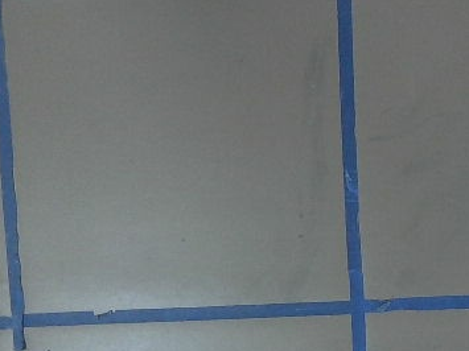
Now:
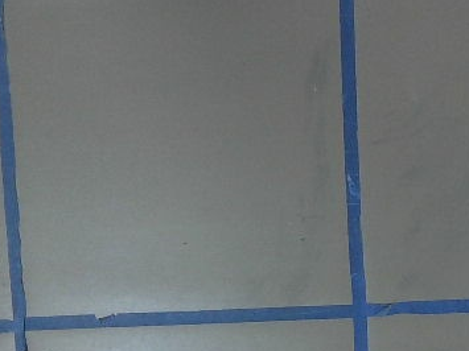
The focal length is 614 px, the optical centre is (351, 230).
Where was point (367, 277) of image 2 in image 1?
[365, 274]
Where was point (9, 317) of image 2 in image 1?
[8, 314]
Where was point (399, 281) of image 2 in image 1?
[397, 278]
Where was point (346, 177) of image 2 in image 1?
[344, 174]
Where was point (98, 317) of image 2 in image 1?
[96, 313]
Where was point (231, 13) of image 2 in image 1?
[229, 10]
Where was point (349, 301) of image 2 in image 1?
[347, 297]
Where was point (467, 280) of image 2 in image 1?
[464, 276]
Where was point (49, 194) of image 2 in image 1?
[47, 191]
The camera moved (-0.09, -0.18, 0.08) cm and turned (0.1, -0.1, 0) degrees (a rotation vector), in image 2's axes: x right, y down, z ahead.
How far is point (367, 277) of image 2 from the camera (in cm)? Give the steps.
Same point in image 1: (365, 274)
Lens distortion: small
Corrected for the turn = (365, 274) rotated by (-0.1, 0.1, 0) degrees = (366, 275)
Shift in y = 275 - 277 = -2 px, too small to triangulate
Depth ≈ 44.2 cm
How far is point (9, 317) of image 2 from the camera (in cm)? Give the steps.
Same point in image 1: (8, 314)
Lens distortion: small
Corrected for the turn = (8, 314) rotated by (-0.1, 0.1, 0) degrees = (9, 315)
Shift in y = 315 - 317 = -2 px, too small to triangulate
Depth ≈ 44.5 cm
